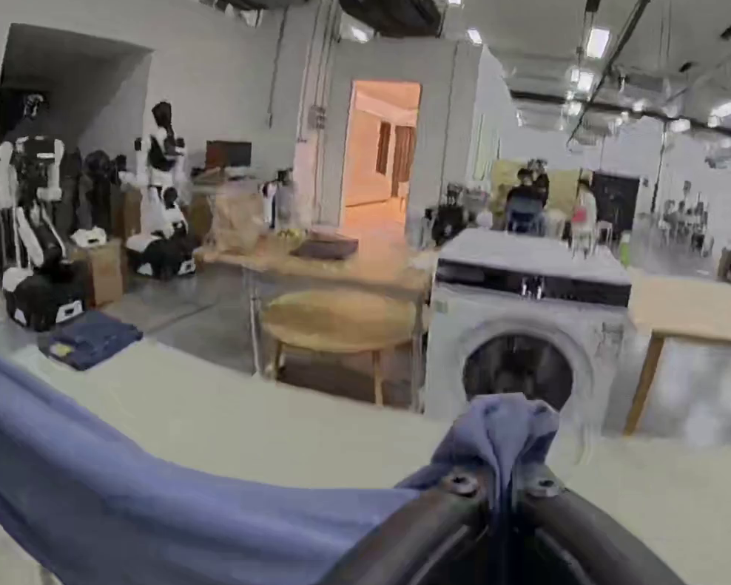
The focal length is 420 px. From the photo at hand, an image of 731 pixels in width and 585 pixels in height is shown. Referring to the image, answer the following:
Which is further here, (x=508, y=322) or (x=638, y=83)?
(x=638, y=83)

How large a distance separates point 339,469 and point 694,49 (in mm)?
9473

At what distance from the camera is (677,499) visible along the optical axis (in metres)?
0.53

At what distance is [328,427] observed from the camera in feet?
2.81

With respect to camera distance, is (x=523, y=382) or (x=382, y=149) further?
(x=382, y=149)

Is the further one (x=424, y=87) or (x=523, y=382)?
(x=424, y=87)

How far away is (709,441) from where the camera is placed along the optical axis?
1.43m

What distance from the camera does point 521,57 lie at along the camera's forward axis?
23.054ft

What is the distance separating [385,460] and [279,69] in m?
6.21

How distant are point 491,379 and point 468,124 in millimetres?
5195

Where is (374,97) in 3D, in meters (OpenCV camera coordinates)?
(0.006, -3.075, 6.298)

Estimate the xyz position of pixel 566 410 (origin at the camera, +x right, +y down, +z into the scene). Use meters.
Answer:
(0.602, 0.379, 1.164)

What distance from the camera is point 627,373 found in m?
2.19

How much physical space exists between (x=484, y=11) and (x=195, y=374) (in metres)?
8.70

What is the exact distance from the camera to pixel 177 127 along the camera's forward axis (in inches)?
187.88

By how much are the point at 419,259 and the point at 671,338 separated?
961 millimetres

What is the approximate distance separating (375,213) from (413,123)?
1607 millimetres

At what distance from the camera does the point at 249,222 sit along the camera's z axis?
1.57m

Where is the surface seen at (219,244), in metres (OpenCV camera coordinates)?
(-0.567, -0.174, 1.580)

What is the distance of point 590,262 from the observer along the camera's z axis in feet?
3.92

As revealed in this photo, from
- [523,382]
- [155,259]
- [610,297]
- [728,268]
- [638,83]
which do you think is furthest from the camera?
[638,83]

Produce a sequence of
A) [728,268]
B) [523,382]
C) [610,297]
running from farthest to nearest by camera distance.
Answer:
[728,268], [523,382], [610,297]

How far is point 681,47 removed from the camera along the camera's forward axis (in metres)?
5.65
